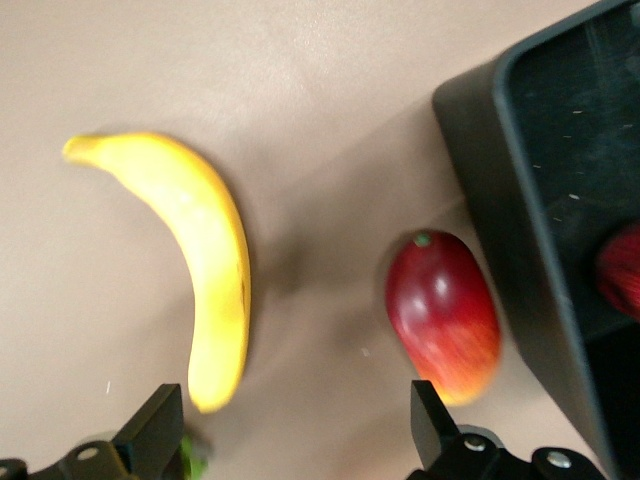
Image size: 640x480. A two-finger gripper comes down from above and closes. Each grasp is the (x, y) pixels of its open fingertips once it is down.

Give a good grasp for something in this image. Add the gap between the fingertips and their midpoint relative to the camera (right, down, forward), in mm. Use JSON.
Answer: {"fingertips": [[178, 267], [266, 233]], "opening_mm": 60, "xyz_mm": [-63, 4, 242]}

